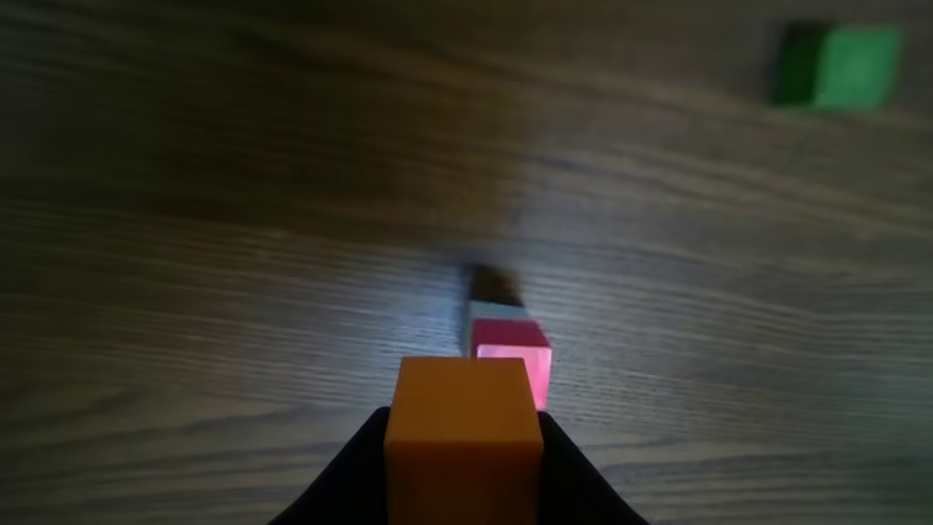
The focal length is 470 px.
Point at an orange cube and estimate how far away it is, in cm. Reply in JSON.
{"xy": [464, 444], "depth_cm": 7.6}
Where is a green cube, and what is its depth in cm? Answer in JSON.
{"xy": [837, 72], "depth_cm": 17.4}
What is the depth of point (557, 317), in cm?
21.6
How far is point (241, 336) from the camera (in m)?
0.210
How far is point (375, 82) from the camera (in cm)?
19.1
